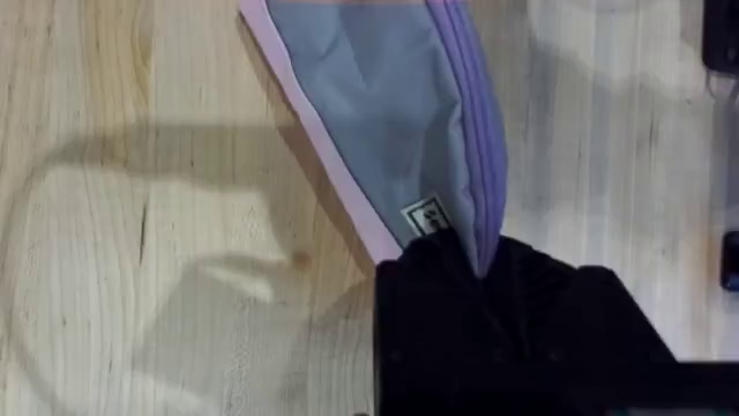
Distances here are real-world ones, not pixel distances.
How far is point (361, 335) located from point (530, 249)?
123mm

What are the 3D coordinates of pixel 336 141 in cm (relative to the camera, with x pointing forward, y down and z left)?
(19.8, -3.3, 1.4)

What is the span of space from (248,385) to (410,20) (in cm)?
20.6

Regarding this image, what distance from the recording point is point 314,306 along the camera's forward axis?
24.8 centimetres

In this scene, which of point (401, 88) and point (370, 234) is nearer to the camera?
point (401, 88)

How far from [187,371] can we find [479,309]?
0.564ft

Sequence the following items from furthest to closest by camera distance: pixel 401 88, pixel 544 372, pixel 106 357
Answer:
pixel 106 357, pixel 401 88, pixel 544 372

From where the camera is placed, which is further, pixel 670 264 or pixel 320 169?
pixel 670 264

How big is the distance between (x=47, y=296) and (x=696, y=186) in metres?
0.433

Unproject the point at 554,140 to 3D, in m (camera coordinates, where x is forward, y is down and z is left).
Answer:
(0.289, -0.049, -0.130)

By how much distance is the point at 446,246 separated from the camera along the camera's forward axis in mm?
171

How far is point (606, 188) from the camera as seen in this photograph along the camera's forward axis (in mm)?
300

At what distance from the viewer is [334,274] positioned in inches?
9.86

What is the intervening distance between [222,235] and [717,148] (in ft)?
1.216

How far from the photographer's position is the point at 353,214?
0.245m

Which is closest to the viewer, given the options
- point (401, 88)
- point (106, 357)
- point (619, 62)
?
point (401, 88)

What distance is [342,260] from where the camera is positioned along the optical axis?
252 mm

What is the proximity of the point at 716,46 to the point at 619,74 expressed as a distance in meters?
0.087

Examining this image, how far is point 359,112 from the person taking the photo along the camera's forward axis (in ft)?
0.608

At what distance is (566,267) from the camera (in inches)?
6.45

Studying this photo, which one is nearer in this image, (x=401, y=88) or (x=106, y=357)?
(x=401, y=88)

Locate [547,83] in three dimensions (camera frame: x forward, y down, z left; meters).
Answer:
(0.287, -0.088, -0.124)

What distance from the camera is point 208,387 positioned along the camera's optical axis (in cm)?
23.3
